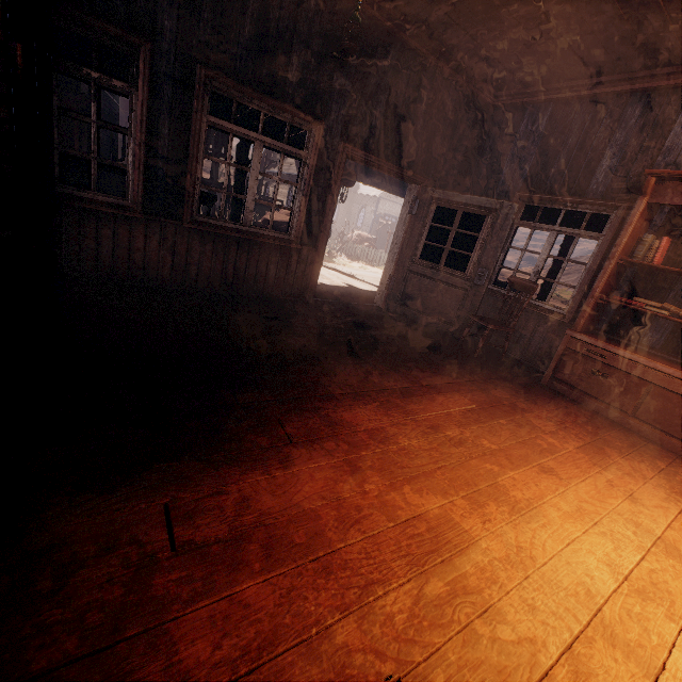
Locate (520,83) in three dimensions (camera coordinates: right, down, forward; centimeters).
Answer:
(278, -399, 528)

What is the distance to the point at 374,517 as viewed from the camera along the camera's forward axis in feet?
5.78

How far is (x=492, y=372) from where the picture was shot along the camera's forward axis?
4.52m

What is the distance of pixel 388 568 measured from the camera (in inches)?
59.7

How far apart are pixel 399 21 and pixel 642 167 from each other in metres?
3.63

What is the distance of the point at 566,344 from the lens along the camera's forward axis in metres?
4.38

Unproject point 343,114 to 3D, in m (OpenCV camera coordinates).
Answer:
(0.04, -3.08, 4.64)

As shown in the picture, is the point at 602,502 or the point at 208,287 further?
the point at 208,287

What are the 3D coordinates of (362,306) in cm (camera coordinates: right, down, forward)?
(40, -63, 619)

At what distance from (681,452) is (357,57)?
593 centimetres

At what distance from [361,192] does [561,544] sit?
34409mm

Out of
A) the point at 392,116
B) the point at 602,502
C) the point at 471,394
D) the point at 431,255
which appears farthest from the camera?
the point at 431,255

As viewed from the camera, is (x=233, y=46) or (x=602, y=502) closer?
(x=602, y=502)

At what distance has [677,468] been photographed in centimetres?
323

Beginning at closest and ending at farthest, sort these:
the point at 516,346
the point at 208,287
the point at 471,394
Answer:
1. the point at 471,394
2. the point at 208,287
3. the point at 516,346

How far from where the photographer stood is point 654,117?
4191 mm

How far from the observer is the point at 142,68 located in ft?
11.0

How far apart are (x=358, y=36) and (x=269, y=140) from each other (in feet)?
5.49

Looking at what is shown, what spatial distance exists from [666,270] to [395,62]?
428cm

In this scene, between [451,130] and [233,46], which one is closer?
[233,46]

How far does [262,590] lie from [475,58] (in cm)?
660

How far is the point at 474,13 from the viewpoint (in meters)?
4.01

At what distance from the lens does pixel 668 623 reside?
1.62 meters
